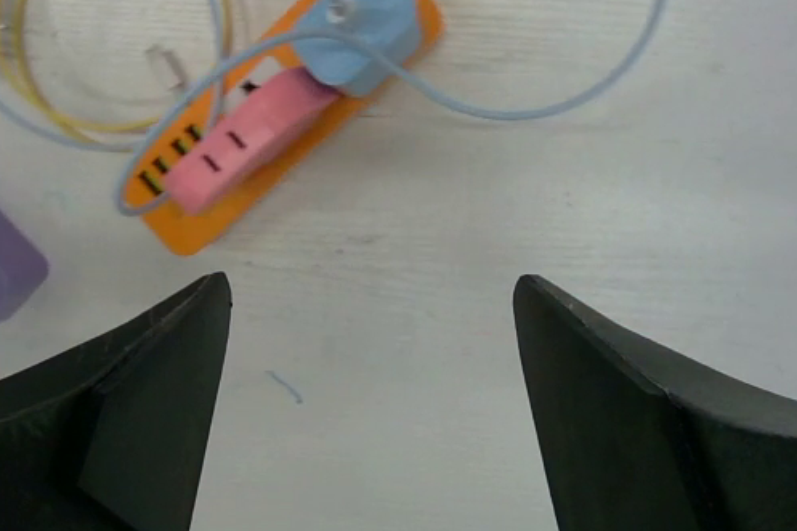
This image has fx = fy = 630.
Prompt: Would moving the gripper rightward in the image take it from the light blue plug at (380, 2) toward the orange power strip?
[A] yes [B] no
Response: [B] no

Prompt: To crop away whatever lies beyond the light blue plug at (380, 2), on the side opposite the orange power strip, which edge of the image would you trim, right or left?
[A] left [B] right
Response: [B] right

